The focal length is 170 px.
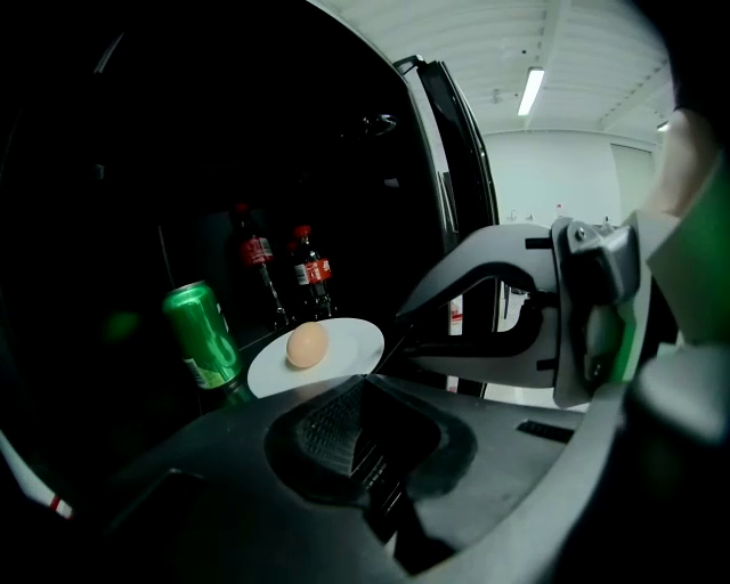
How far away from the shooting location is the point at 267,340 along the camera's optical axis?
268 mm

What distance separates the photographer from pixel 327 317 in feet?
0.990

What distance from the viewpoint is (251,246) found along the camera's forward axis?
26.1 cm

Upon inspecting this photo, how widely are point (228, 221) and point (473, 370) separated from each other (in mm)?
412

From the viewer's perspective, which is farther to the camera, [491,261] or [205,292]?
[205,292]

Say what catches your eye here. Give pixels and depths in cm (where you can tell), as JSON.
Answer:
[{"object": "fridge shelf", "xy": [256, 341], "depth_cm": 27.0}, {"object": "shiny green can", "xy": [202, 334]}]

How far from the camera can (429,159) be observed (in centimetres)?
19.4

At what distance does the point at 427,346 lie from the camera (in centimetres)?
11.5

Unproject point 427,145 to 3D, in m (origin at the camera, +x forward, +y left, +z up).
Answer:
(0.188, -0.086, 0.199)

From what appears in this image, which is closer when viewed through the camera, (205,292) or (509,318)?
(205,292)

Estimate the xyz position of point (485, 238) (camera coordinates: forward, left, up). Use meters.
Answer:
(0.085, -0.069, 0.029)

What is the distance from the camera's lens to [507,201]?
2.798m

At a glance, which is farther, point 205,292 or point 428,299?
point 205,292

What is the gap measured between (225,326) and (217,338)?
20 mm

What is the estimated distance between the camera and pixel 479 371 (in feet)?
0.306

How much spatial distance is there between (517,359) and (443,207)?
0.211 m

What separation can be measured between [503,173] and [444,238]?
4.405 m

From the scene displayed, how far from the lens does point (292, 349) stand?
0.551 ft
